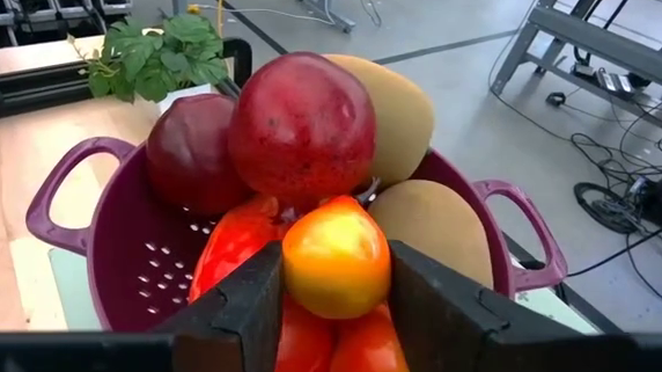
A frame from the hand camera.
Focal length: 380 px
Report the point-to-point distance between the orange fruit seen at [336, 260] and the purple bowl seen at [113, 247]. In centimetres, please. Return JSON.
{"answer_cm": 8.1}

Before the grasp: does the orange fruit seen at [336, 260] fit within a 1.7 centimeters grip aperture? Return JSON.
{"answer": false}

